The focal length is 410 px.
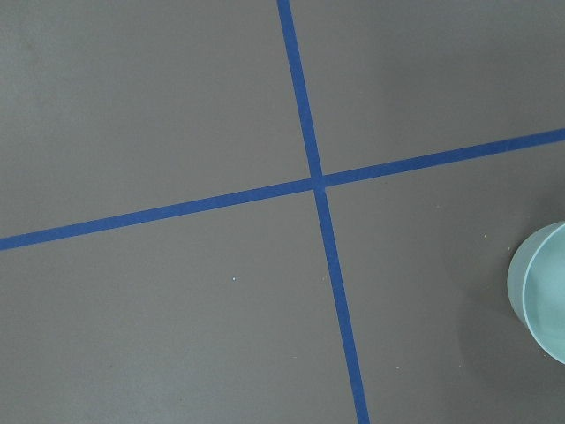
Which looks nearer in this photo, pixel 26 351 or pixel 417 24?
pixel 417 24

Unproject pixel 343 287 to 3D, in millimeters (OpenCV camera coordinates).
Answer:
(53, 64, 357)

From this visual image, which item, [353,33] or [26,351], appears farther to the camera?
[26,351]

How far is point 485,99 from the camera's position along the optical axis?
0.345 metres

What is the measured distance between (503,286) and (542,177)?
0.324 ft

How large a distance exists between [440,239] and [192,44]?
269 millimetres

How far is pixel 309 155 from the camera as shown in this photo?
13.78 inches

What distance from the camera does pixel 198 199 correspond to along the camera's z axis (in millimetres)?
354

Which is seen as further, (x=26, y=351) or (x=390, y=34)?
(x=26, y=351)

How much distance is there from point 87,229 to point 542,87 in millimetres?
406

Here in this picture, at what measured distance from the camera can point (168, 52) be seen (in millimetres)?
345

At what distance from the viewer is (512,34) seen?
0.341m

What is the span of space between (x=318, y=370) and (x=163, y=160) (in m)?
0.228

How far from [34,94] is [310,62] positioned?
236 millimetres

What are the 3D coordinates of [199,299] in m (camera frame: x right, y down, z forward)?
(-0.073, 0.075, 0.360)

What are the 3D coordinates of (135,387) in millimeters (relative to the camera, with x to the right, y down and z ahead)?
(-131, 155, 366)

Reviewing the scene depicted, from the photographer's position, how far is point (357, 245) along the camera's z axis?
35.5 centimetres

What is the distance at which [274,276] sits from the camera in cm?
35.7

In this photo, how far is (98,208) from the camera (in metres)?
0.355

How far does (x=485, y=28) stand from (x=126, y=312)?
391 mm

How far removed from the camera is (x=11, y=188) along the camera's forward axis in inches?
13.97
